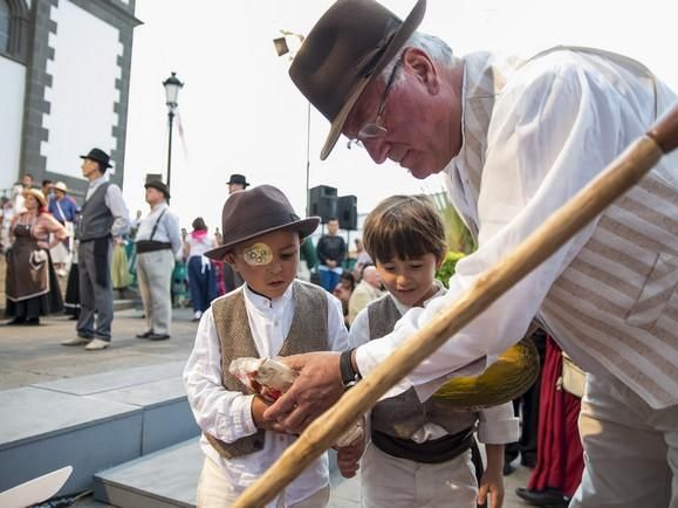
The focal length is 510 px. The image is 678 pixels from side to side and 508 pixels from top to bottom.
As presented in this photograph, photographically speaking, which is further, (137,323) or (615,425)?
(137,323)

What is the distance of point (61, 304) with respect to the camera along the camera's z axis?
23.5ft

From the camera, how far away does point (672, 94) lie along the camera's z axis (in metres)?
0.99

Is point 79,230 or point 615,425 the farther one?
point 79,230

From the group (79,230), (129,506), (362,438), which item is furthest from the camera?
(79,230)

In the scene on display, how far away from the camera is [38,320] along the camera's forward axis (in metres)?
6.71

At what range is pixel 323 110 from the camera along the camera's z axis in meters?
1.28

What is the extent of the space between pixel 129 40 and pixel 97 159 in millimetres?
15077

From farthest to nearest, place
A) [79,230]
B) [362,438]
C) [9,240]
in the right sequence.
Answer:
[9,240] > [79,230] > [362,438]

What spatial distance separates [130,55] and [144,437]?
712 inches

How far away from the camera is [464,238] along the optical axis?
358cm

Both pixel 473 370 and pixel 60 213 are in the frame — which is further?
pixel 60 213

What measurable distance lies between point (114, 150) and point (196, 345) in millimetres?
17080

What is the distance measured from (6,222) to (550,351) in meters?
8.73

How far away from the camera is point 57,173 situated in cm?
1488

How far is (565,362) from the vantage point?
2394 millimetres

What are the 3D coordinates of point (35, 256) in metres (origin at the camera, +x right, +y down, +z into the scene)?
(-3.80, 0.04, 6.49)

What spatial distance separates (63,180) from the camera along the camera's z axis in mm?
14811

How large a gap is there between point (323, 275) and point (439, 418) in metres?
7.51

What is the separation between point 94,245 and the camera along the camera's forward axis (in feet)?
15.7

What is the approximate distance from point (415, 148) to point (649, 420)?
75cm

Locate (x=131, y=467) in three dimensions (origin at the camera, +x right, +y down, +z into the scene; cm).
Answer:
(-95, 98, 238)

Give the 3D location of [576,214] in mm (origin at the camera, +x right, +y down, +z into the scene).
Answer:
(210, -35, 453)
